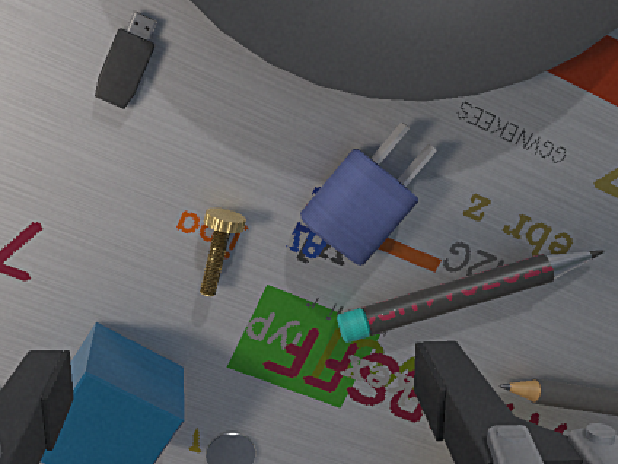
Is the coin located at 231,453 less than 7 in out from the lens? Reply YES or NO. NO
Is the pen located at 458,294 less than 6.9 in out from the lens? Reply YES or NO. NO
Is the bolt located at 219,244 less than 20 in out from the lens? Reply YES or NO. YES
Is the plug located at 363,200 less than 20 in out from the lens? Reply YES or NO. YES
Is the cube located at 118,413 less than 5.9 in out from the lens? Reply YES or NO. NO
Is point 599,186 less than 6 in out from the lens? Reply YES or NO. NO
